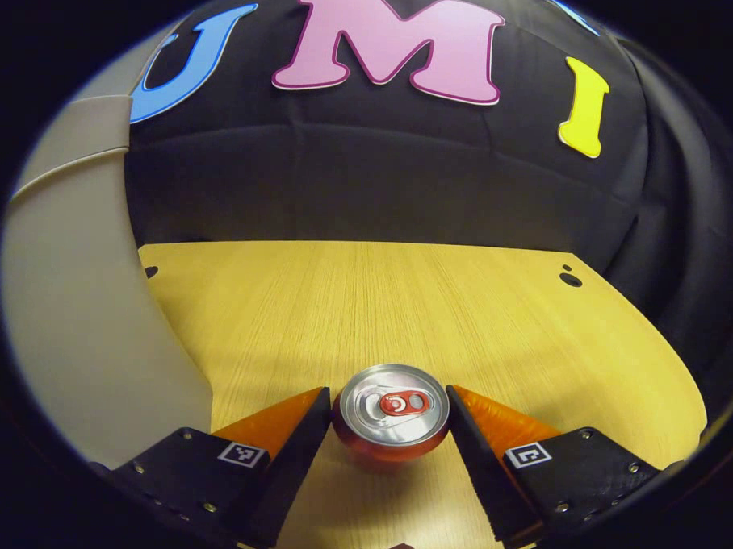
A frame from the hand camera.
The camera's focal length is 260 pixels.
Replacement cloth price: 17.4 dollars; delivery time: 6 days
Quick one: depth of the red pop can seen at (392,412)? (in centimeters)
Its depth is about 11.1cm.

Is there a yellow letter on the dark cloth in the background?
Yes, there is a yellow letter I on the dark cloth.

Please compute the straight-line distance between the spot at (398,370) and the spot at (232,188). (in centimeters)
Best guess: 44.3cm.

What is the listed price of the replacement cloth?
17.4 dollars

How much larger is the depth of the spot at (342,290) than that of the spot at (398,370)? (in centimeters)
Roughly 23.2cm farther from the camera.

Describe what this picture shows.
A wide-angle view shows a gripper with black and orange fingers around a red drink can above a light wood-look table, with large colourful letters on a dark cloth behind.

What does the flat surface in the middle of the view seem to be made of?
It seems to be made of light-coloured wood or a wood-effect material.

